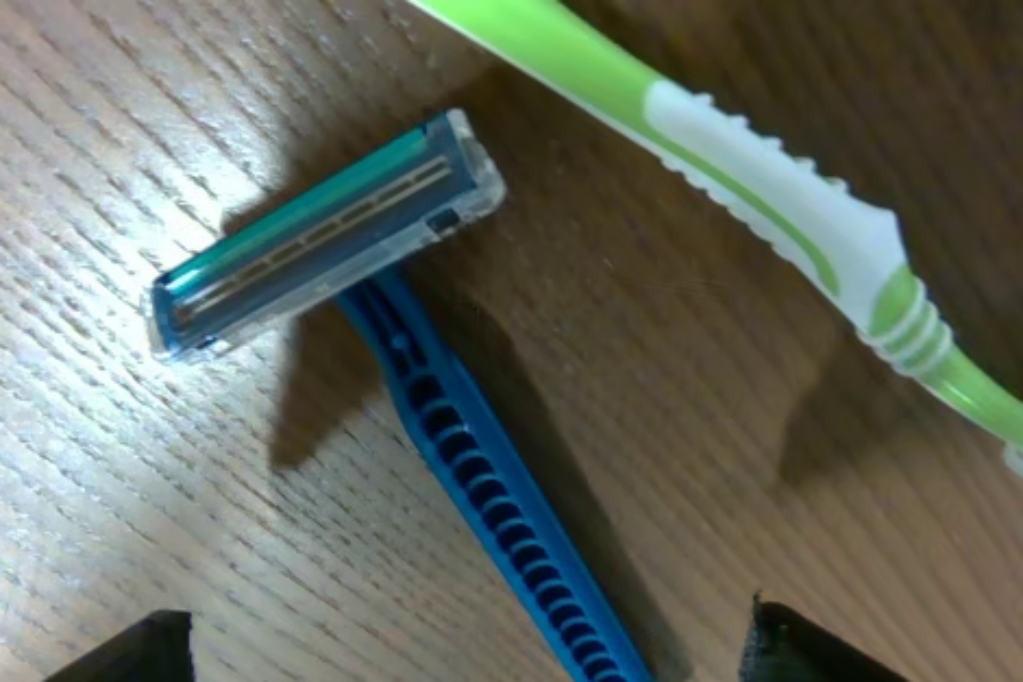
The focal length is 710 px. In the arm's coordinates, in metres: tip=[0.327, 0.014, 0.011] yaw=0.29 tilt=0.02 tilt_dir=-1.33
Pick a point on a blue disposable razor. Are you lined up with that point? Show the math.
Blue disposable razor: pixel (321, 251)
Spot straight below the gripper: (447, 533)
Offset right in the picture ≈ -0.014 m
Offset up in the picture ≈ 0.051 m
Picture right, in the arm's axes = (cos(yaw), sin(yaw)) = (cos(0.29), sin(0.29)) = (0.958, 0.286)
Picture up, in the arm's axes = (-sin(yaw), cos(yaw)) = (-0.286, 0.958)
Move = offset right * picture right + offset up * picture up = -0.014 * (0.958, 0.286) + 0.051 * (-0.286, 0.958) = (-0.028, 0.045) m
New position = tip + move = (0.327, 0.014) + (-0.028, 0.045) = (0.299, 0.059) m
Distance to move = sqrt((-0.028)^2 + 0.045^2) = 0.053 m
Lined up (within 0.02 m)? 0.053 >= 0.02, so no
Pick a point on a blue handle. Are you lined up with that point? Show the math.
Blue handle: pixel (455, 432)
Spot straight below the gripper: (447, 533)
Offset right in the picture ≈ 0.001 m
Offset up in the picture ≈ 0.024 m
Picture right, in the arm's axes = (cos(yaw), sin(yaw)) = (cos(0.29), sin(0.29)) = (0.958, 0.286)
Picture up, in the arm's axes = (-sin(yaw), cos(yaw)) = (-0.286, 0.958)
Move = offset right * picture right + offset up * picture up = 0.001 * (0.958, 0.286) + 0.024 * (-0.286, 0.958) = (-0.006, 0.023) m
New position = tip + move = (0.327, 0.014) + (-0.006, 0.023) = (0.321, 0.037) m
Distance to move = sqrt((-0.006)^2 + 0.023^2) = 0.024 m
Lined up (within 0.02 m)? 0.024 >= 0.02, so no
